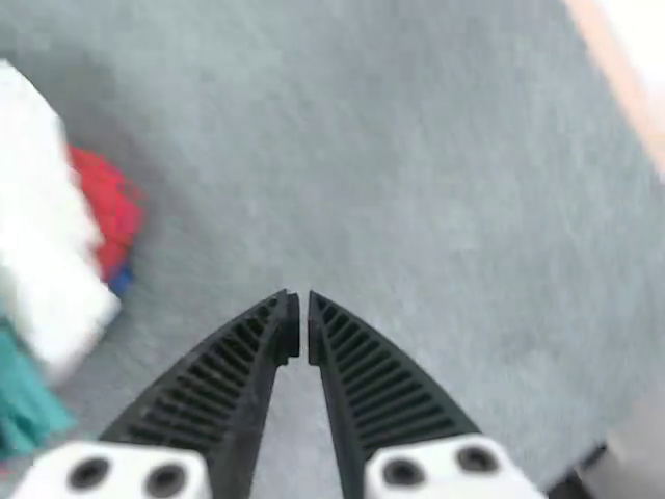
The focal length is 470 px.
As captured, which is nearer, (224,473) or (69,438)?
(224,473)

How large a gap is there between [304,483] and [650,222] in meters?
0.242

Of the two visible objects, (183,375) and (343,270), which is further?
(343,270)

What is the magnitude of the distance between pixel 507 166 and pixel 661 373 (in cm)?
15.7

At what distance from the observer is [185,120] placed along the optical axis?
9.12 inches

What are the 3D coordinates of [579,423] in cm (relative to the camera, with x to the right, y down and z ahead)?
(14.6, 10.3, 27.4)

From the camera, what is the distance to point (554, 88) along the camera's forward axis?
25.5 centimetres

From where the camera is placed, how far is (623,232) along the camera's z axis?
0.267 m

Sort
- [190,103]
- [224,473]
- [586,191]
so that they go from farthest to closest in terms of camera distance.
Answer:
[586,191]
[190,103]
[224,473]

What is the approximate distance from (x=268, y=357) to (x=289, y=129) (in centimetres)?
15.2

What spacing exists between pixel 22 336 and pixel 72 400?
7.3 centimetres

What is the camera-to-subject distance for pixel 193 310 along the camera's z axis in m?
0.239

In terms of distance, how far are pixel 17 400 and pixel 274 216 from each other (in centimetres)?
13.2

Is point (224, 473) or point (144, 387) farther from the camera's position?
point (144, 387)

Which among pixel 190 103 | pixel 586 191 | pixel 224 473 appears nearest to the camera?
pixel 224 473

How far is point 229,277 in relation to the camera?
9.45 inches

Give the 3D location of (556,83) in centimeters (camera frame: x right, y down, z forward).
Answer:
(12.3, -8.6, 25.5)

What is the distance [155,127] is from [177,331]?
10.1cm

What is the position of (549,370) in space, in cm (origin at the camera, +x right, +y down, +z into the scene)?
(12.6, 7.1, 26.8)

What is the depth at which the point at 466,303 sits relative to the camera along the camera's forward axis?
0.846ft

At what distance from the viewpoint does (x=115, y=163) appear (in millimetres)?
229

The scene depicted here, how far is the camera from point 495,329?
26.1 cm

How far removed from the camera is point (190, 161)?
23.3cm
